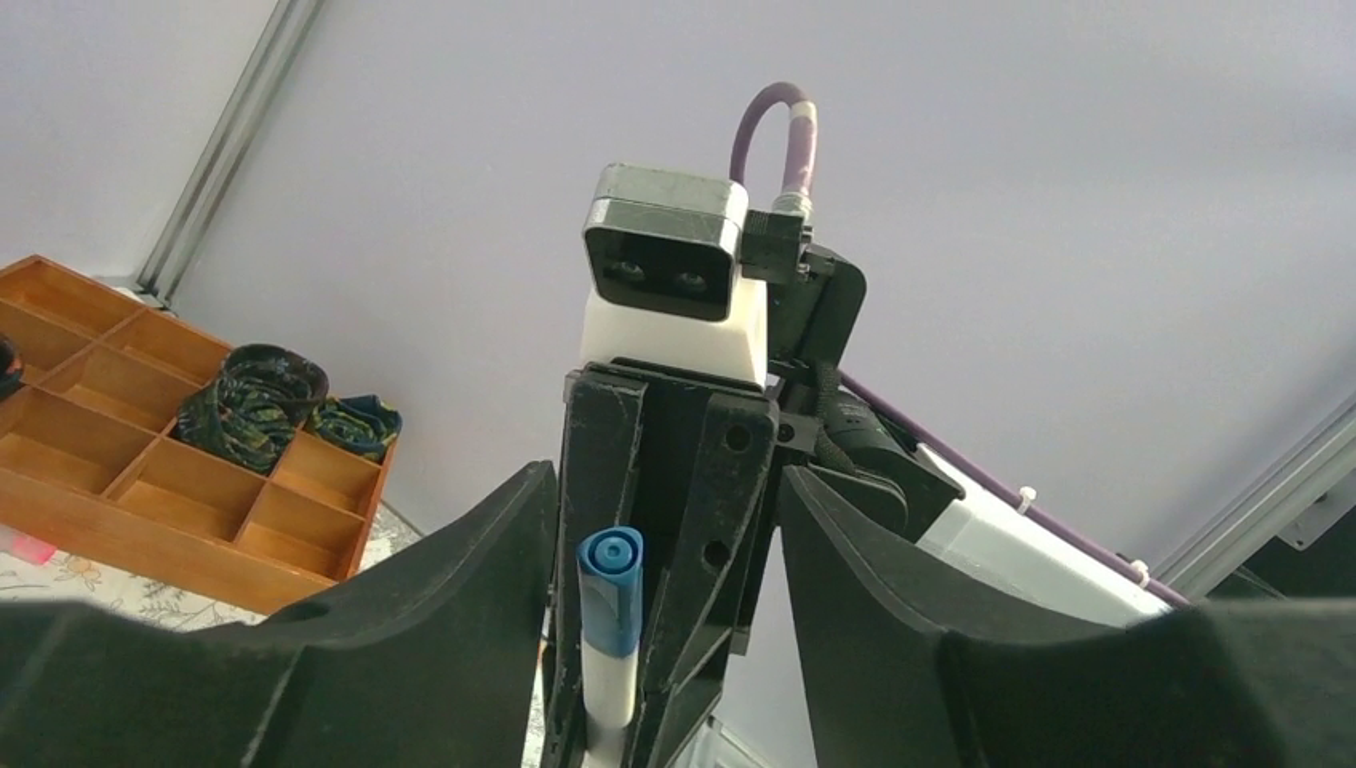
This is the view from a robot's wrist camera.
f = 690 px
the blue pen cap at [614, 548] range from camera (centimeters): 13.0
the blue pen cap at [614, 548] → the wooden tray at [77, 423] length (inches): 22.8
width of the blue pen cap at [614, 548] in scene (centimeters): 1.2
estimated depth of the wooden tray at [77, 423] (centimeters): 50.8
